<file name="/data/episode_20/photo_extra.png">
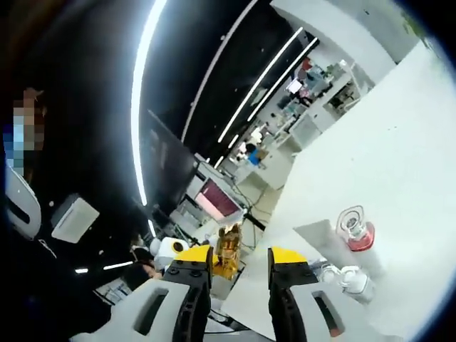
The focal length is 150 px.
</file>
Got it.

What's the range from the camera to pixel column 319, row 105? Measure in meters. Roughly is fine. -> 2.1 m
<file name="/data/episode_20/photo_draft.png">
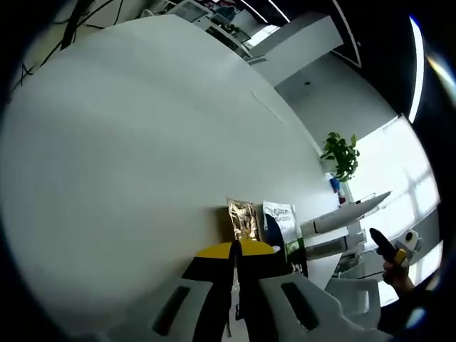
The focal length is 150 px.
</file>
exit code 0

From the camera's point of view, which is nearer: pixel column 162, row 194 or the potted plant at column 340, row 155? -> Pixel column 162, row 194
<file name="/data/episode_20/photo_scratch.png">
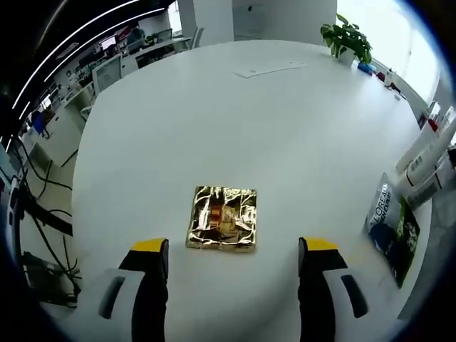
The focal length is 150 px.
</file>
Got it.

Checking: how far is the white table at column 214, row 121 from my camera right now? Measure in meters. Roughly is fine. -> 0.2 m
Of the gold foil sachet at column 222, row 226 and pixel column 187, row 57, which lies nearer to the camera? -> The gold foil sachet at column 222, row 226
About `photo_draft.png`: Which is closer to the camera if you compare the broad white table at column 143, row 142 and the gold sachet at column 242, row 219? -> The broad white table
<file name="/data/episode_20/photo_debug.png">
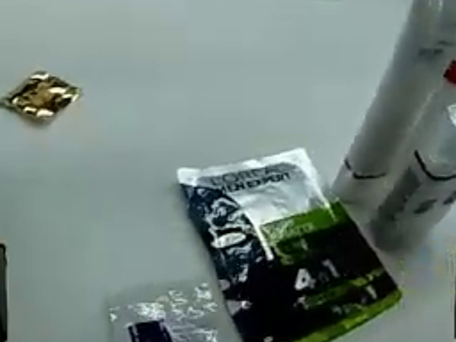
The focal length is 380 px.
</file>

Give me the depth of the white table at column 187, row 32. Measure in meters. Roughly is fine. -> 0.4 m
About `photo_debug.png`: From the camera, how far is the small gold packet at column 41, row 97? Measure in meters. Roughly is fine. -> 0.3 m
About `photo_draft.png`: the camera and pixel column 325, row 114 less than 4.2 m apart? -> Yep
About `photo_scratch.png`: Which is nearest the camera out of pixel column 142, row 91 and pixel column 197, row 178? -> Pixel column 197, row 178
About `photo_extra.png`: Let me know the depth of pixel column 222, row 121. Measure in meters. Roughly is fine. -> 4.9 m
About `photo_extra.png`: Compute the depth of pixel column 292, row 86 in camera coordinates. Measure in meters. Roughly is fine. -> 4.2 m
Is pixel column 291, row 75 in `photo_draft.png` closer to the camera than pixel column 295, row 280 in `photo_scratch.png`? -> Nope
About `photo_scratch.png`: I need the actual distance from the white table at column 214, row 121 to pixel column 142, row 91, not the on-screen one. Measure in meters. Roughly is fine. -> 0.3 m
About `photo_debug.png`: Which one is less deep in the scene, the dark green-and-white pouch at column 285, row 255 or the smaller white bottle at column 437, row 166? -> The smaller white bottle
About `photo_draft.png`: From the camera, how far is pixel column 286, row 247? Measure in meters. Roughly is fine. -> 0.2 m
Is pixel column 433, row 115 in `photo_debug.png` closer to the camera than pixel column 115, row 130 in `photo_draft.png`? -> Nope
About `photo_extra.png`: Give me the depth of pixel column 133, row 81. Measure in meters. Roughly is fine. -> 1.2 m
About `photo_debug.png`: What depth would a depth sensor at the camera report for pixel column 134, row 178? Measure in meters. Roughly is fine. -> 0.3 m
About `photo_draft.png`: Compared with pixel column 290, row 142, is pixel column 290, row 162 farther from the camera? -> Nope
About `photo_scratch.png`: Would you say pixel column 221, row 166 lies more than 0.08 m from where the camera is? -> Yep
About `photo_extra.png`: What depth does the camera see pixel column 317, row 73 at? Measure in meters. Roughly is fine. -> 3.0 m
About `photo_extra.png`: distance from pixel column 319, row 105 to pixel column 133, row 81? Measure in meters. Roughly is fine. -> 2.7 m
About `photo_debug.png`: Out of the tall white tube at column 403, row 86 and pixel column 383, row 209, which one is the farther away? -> Pixel column 383, row 209
